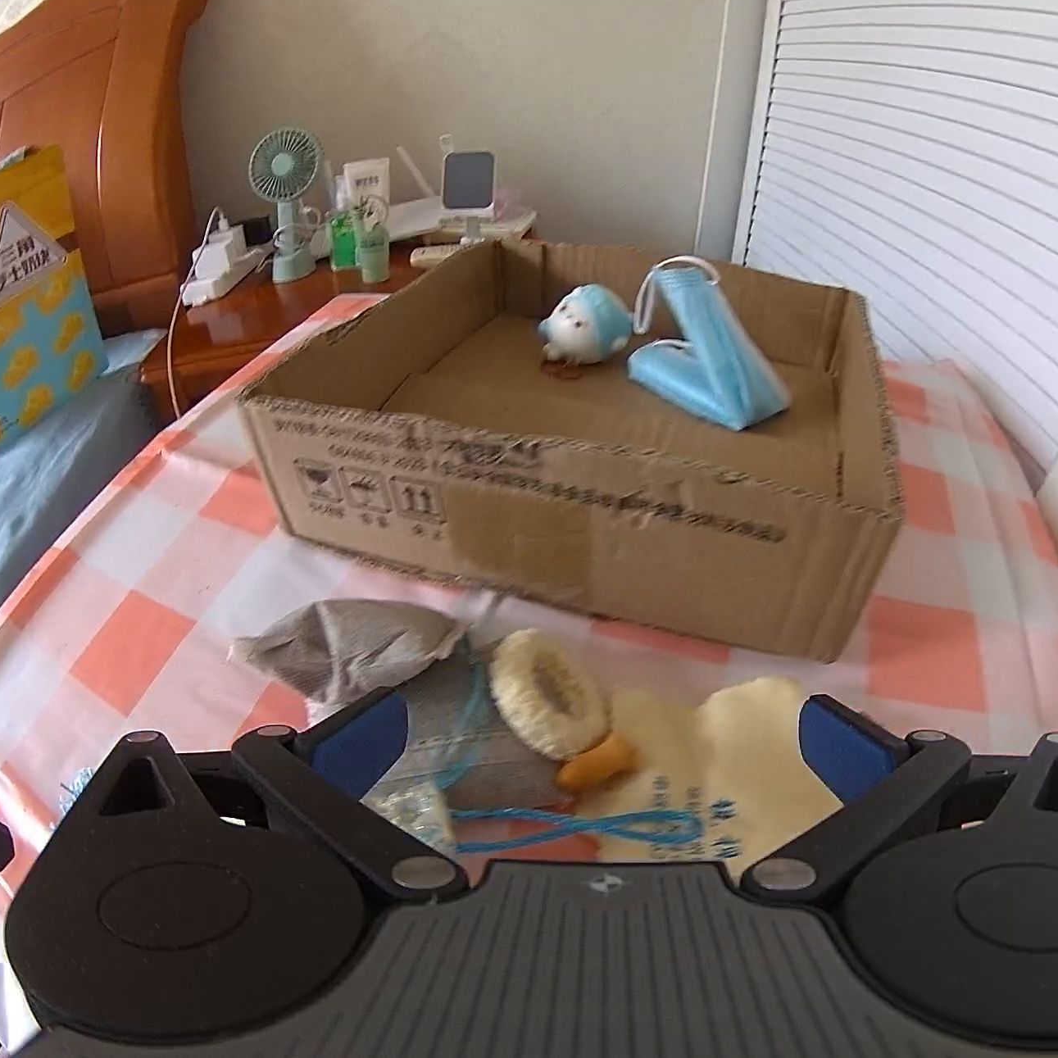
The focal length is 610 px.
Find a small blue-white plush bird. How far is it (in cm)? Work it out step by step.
Position in the image: (586, 325)
Edges: (539, 338), (630, 313)
Span in pixels = sqrt((630 - 539)^2 + (338 - 313)^2) = 94 px
Actual span: about 5.6 cm
Depth = focal length * actual span / span in pixels = 610 * 5.6 / 94 = 36.3 cm
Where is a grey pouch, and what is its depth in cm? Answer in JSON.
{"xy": [356, 649], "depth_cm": 18.0}
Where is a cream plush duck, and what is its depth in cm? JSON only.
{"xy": [627, 731], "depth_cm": 19.3}
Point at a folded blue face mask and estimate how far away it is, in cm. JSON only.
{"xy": [709, 362], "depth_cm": 29.8}
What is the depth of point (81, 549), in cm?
24.8
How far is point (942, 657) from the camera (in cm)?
22.9
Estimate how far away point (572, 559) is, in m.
0.218
